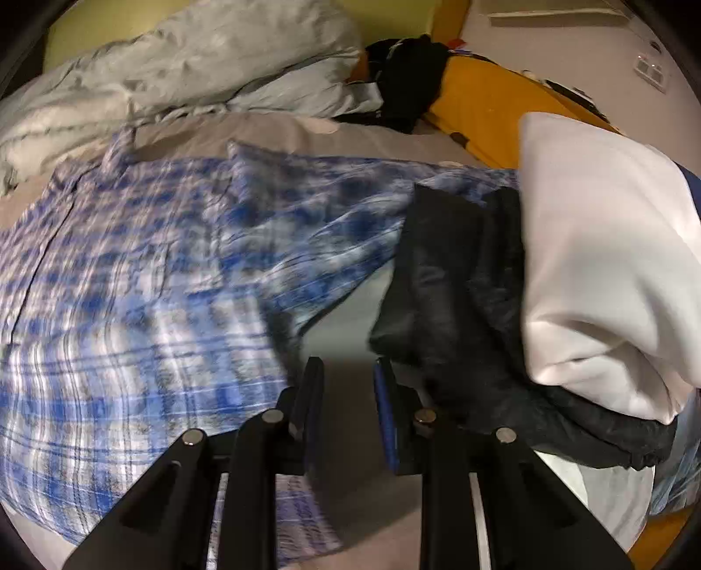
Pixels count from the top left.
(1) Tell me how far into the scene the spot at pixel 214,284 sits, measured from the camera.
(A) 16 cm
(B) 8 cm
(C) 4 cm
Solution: (A) 16 cm
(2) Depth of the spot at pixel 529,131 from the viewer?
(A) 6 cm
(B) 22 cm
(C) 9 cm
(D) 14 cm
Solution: (D) 14 cm
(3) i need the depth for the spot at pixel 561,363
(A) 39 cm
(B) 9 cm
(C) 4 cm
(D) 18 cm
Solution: (B) 9 cm
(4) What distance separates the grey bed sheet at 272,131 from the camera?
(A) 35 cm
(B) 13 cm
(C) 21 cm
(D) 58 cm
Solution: (A) 35 cm
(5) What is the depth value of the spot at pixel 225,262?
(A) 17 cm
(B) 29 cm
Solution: (A) 17 cm
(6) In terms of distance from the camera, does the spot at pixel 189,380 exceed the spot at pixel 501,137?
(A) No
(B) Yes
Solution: (A) No
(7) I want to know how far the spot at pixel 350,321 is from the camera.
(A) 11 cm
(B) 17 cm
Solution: (B) 17 cm
